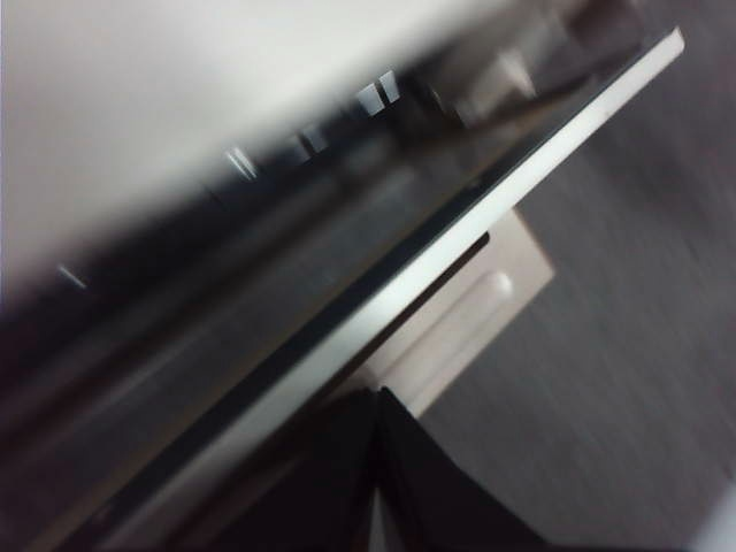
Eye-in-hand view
**Question:** Distance of the spot at 677,352 from camera < 74 centimetres?
1: No 2: Yes
**Answer:** 2

**Question:** what is distance of the spot at 56,153 to the camera
1: 50 centimetres 2: 25 centimetres 3: 97 centimetres 4: 13 centimetres
**Answer:** 4

**Question:** What's the camera-distance offset of the spot at 665,416 beyond the spot at 182,60?
1: 31 centimetres 2: 21 centimetres
**Answer:** 2

**Question:** What's the depth to the spot at 662,312?
1: 18 centimetres 2: 37 centimetres
**Answer:** 2

**Question:** Work out how far the spot at 616,181 is from the camera's viewpoint.
1: 54 centimetres 2: 76 centimetres 3: 28 centimetres 4: 39 centimetres
**Answer:** 4

**Question:** how far the spot at 182,60 from the spot at 665,416
1: 55 centimetres 2: 35 centimetres
**Answer:** 2

**Question:** Depth to the spot at 344,313, please.
1: 5 centimetres 2: 7 centimetres 3: 10 centimetres
**Answer:** 3

**Question:** Estimate the true distance between the spot at 662,312 and the spot at 616,181.
1: 6 centimetres 2: 10 centimetres
**Answer:** 2

